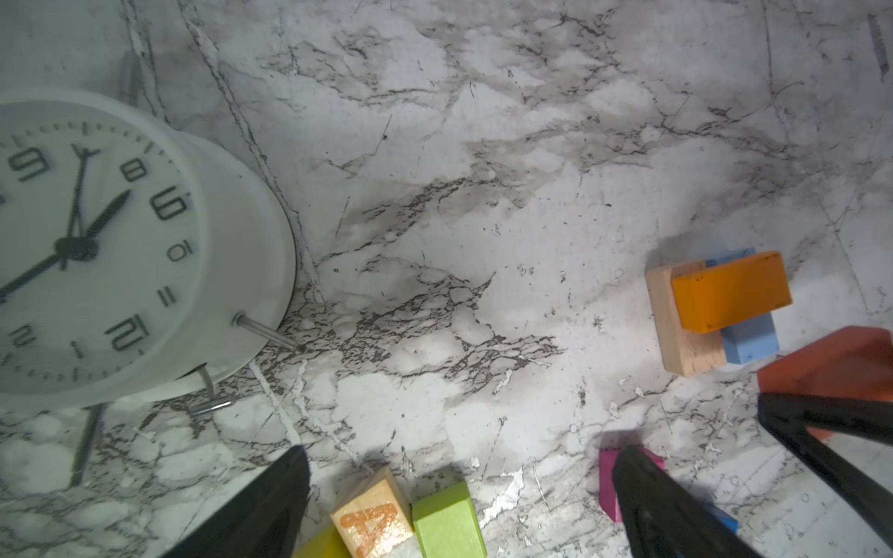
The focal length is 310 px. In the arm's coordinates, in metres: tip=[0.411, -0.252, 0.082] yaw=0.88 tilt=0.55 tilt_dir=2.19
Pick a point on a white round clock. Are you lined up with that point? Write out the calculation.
White round clock: at (147, 241)
Spot straight below the gripper: (434, 396)
Gap right in the image ≈ -0.109 m
Gap up in the image ≈ 0.068 m
Image right, in the arm's axes = (cos(yaw), sin(yaw)) = (cos(0.88), sin(0.88)) = (0.637, 0.771)
Image up, in the arm's axes = (-sin(yaw), cos(yaw)) = (-0.771, 0.637)
Move = gap right * image right + gap up * image up = -0.109 * (0.637, 0.771) + 0.068 * (-0.771, 0.637) = (-0.122, -0.041) m
Target = tip + move = (0.411, -0.252) + (-0.122, -0.041) = (0.289, -0.293) m
Distance to move = sqrt((-0.122)^2 + (-0.041)^2) = 0.129 m
Lined up (within 0.02 m)? 0.129 >= 0.02, so no
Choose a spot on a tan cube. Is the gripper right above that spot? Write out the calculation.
Tan cube: at (370, 518)
Spot straight below the gripper: (434, 396)
Gap right in the image ≈ -0.032 m
Gap up in the image ≈ -0.049 m
Image right, in the arm's axes = (cos(yaw), sin(yaw)) = (cos(0.88), sin(0.88)) = (0.637, 0.771)
Image up, in the arm's axes = (-sin(yaw), cos(yaw)) = (-0.771, 0.637)
Move = gap right * image right + gap up * image up = -0.032 * (0.637, 0.771) + (-0.049) * (-0.771, 0.637) = (0.017, -0.056) m
Target = tip + move = (0.411, -0.252) + (0.017, -0.056) = (0.428, -0.308) m
Distance to move = sqrt(0.017^2 + (-0.056)^2) = 0.059 m
Lined up (within 0.02 m)? 0.059 >= 0.02, so no
